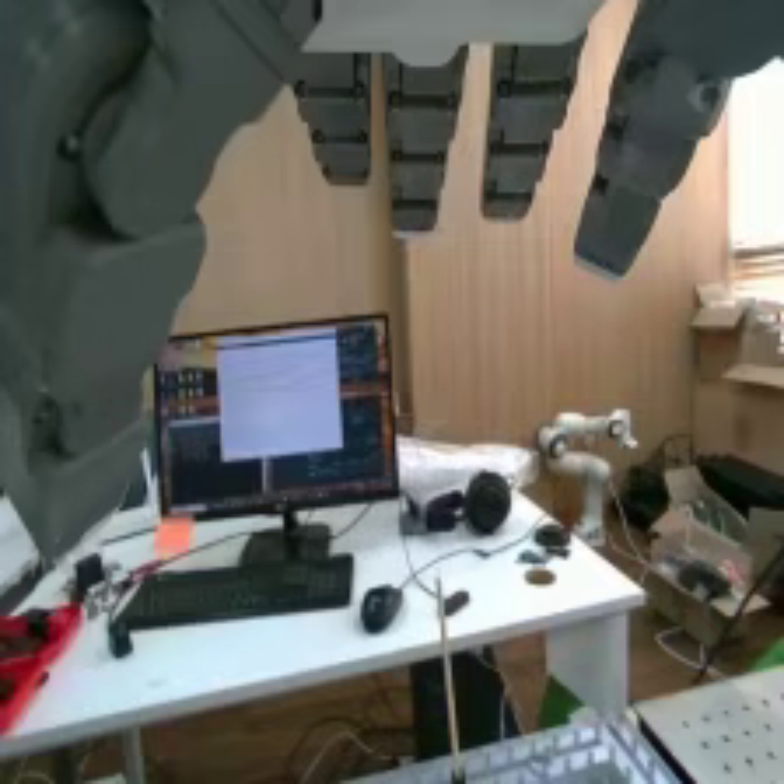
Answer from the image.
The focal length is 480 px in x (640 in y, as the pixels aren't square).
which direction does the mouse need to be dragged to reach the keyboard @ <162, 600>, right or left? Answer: left
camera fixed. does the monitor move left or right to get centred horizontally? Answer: right
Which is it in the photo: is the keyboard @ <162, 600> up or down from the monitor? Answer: down
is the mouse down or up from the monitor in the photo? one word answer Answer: down
